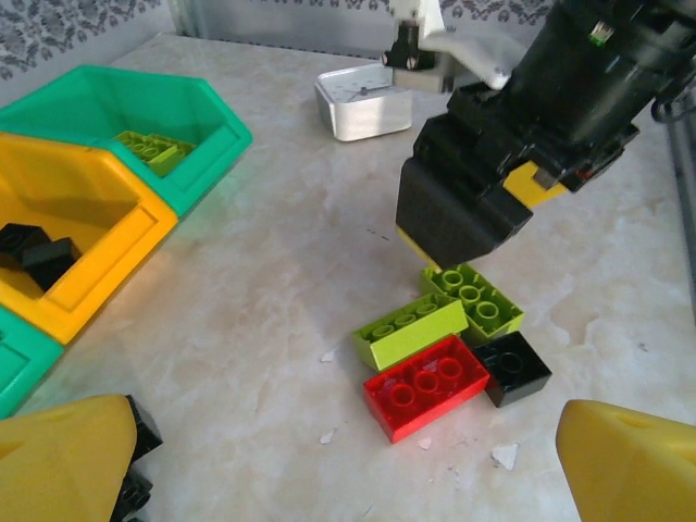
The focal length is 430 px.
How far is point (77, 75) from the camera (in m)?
0.402
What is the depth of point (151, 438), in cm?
23.3
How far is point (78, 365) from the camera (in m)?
0.278
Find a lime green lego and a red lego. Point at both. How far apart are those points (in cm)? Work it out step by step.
Lime green lego: at (405, 332), depth ≈ 24.6 cm
Red lego: at (409, 396), depth ≈ 23.5 cm
Offset in the image plane ≈ 3.4 cm
Depth offset = 24.6 - 23.5 = 1.1 cm
Straight-line distance = √(offset in the image plane² + depth offset²) = √(3.4² + 1.1²) = 3.6 cm
